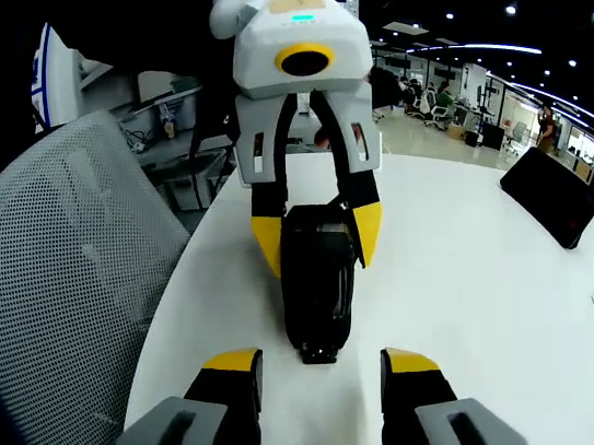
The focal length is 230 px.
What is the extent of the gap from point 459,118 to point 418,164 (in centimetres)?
475.0

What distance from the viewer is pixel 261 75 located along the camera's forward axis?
101mm

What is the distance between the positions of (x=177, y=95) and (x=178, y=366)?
1.316 m

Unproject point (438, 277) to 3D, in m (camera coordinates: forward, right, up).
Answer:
(0.196, 0.140, -0.052)

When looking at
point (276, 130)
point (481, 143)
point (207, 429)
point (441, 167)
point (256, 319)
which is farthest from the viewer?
point (481, 143)

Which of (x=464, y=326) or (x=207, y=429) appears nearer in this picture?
(x=207, y=429)

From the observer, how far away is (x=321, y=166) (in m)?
0.421

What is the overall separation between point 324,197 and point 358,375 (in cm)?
24.3

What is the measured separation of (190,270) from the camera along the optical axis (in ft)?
0.738

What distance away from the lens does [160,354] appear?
145mm

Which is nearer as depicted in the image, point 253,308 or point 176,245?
point 253,308

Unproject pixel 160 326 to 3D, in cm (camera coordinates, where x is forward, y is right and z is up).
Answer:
(16.8, -12.6, -9.0)

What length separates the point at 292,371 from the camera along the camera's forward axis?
5.44 inches

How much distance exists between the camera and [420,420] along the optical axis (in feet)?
0.133

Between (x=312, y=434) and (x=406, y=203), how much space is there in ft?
0.989

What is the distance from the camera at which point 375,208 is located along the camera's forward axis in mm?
151

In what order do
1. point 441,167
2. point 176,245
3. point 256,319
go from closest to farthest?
1. point 256,319
2. point 176,245
3. point 441,167

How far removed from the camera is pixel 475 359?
4.72 inches

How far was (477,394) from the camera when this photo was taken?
9.5 centimetres

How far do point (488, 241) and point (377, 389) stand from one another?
9.74 inches

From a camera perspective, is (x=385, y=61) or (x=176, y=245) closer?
(x=176, y=245)

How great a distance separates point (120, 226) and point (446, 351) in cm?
31.6

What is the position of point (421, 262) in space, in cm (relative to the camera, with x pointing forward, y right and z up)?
(21.3, 12.9, -4.0)
